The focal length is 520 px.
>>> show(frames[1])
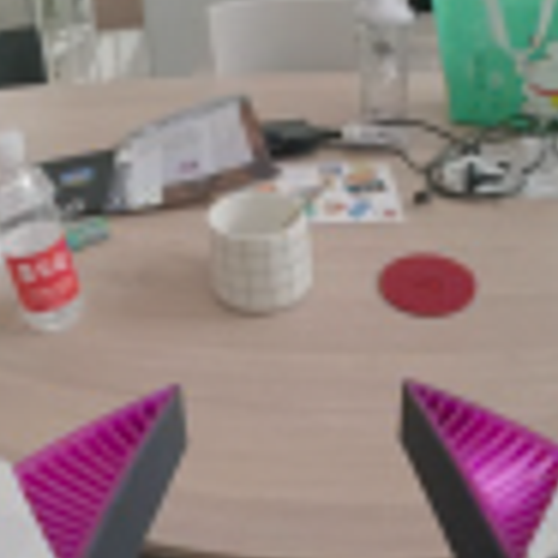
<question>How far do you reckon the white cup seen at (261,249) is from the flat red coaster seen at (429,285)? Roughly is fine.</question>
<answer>162 millimeters.</answer>
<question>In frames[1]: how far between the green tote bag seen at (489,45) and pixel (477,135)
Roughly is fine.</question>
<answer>141 millimeters.</answer>
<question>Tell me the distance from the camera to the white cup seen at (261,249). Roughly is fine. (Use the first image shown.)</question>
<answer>413 millimeters.</answer>
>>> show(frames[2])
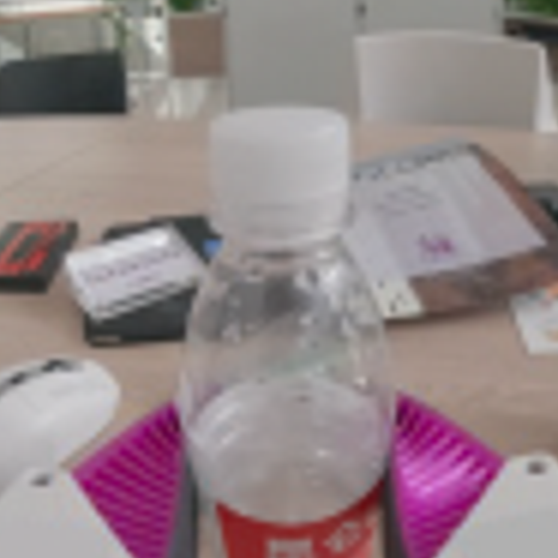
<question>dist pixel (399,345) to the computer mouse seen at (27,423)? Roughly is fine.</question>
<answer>218 millimeters.</answer>
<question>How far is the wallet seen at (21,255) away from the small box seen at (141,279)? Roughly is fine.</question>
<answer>129 millimeters.</answer>
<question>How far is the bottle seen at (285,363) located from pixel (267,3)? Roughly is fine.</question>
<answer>2844 millimeters.</answer>
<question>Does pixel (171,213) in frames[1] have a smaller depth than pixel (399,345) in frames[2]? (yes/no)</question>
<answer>No.</answer>
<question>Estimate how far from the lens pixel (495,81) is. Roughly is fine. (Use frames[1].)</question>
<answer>713 millimeters.</answer>
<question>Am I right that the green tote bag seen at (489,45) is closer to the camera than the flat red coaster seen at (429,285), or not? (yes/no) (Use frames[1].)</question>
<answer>No.</answer>
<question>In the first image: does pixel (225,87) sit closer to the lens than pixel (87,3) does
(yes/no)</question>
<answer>Yes.</answer>
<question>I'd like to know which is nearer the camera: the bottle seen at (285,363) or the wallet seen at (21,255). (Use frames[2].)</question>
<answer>The bottle.</answer>
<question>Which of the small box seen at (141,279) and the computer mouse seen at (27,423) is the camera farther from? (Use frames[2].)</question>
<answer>The small box.</answer>
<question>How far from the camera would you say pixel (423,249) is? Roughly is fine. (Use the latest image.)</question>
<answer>403 millimeters.</answer>
